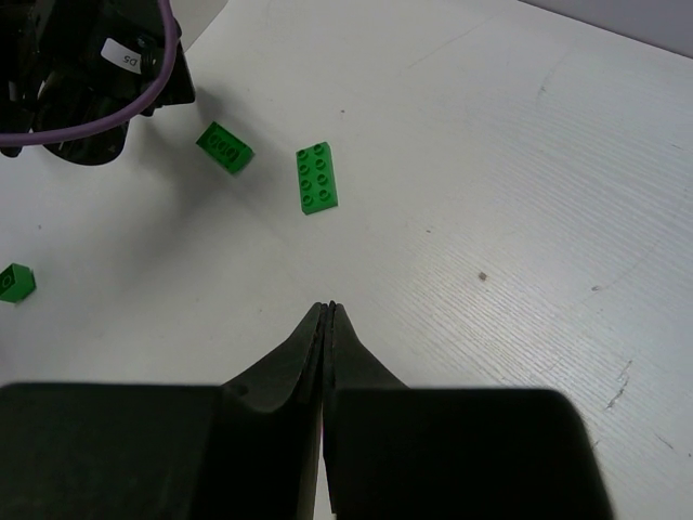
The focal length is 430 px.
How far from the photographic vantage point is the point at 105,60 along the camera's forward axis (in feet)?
0.861

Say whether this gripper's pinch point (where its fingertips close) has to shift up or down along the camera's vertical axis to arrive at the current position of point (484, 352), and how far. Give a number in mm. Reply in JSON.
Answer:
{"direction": "down", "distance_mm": 43}

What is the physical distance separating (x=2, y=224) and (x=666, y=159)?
28.64 inches

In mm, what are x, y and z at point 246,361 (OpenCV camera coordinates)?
(-86, 81, 361)

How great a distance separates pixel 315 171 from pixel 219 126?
13.6 cm

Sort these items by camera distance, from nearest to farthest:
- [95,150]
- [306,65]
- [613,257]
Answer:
1. [613,257]
2. [95,150]
3. [306,65]

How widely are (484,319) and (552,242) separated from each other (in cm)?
7.3

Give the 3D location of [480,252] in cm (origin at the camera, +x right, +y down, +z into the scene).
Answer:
(10.0, -1.0, 31.6)

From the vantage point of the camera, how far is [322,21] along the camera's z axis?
0.451 meters

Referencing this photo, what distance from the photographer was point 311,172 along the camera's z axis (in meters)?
0.385

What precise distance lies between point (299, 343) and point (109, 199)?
0.477m

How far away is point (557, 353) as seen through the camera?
278 mm

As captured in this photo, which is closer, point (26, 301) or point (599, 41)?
point (599, 41)

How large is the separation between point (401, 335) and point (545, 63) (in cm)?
25.0

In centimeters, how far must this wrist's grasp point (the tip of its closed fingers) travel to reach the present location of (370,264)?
19.9

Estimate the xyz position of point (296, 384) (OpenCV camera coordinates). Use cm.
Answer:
(-1.0, 2.2, 8.0)

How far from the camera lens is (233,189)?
424 mm

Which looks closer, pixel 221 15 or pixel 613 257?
pixel 613 257

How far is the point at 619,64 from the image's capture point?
1.053 feet

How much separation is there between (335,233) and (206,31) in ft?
1.128

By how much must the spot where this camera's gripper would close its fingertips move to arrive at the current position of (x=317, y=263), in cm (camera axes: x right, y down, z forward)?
(-1.9, -1.9, 21.5)

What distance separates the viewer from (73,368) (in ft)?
1.416

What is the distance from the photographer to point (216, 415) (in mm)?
33

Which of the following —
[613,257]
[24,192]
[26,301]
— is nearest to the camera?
[613,257]

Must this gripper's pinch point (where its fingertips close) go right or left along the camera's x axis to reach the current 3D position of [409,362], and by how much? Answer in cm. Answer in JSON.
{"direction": "right", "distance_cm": 5.2}

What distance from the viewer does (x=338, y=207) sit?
14.68 inches

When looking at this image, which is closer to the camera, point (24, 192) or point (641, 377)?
point (641, 377)
